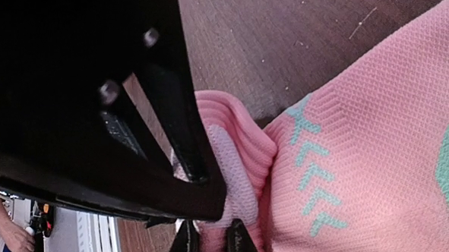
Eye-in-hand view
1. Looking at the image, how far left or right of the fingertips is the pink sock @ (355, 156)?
0.045 meters to the right.
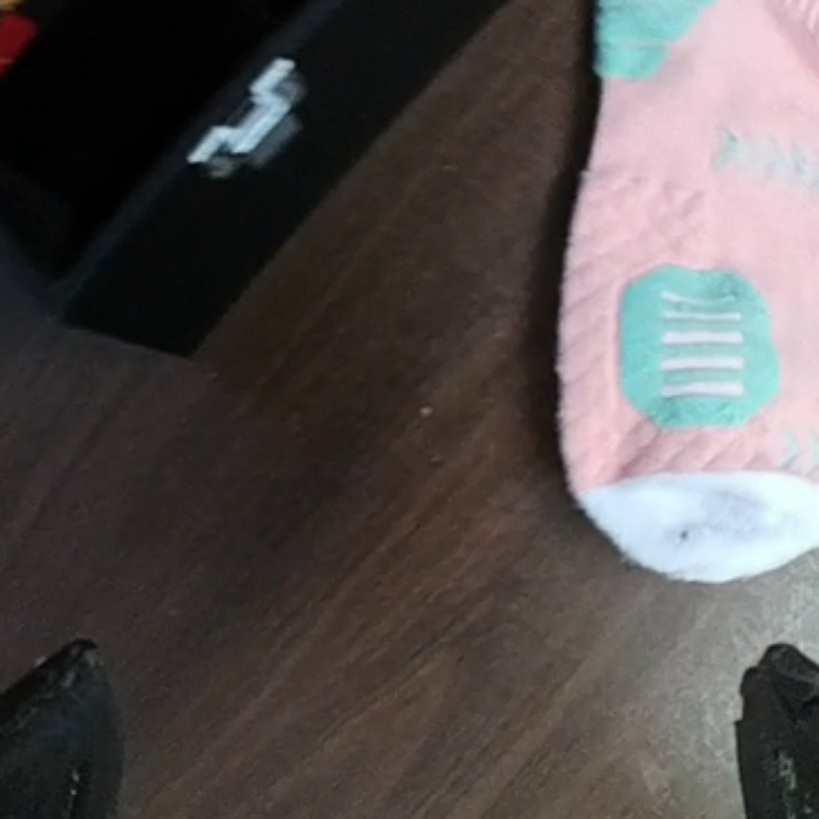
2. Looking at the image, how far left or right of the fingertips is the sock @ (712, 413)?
0.074 meters to the right.
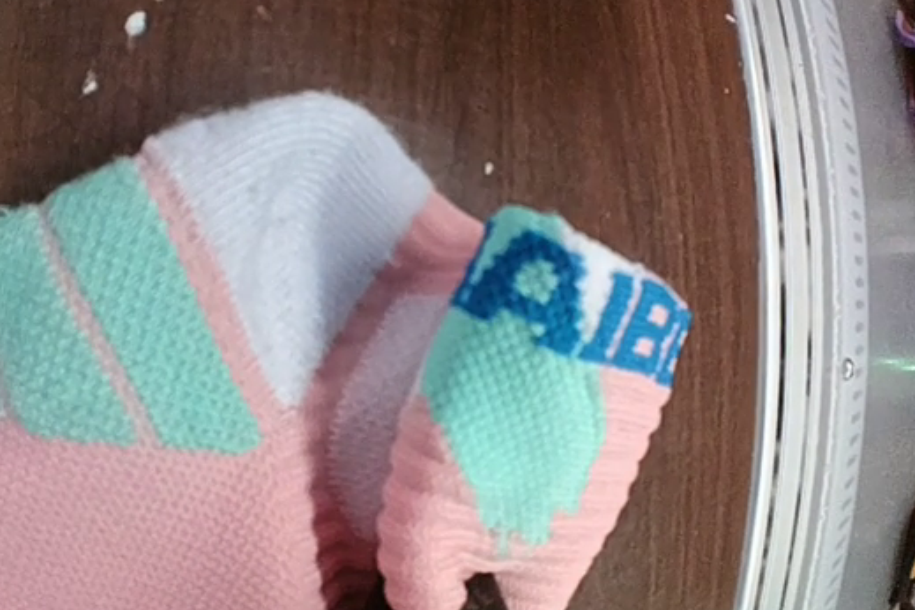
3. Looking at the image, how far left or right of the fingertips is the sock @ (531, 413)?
0.012 meters to the right.
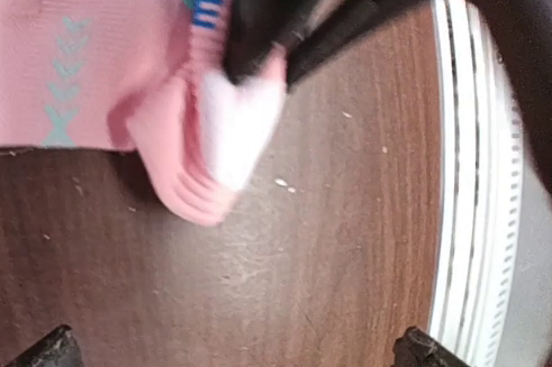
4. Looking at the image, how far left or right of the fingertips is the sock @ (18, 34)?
0.081 meters to the left.
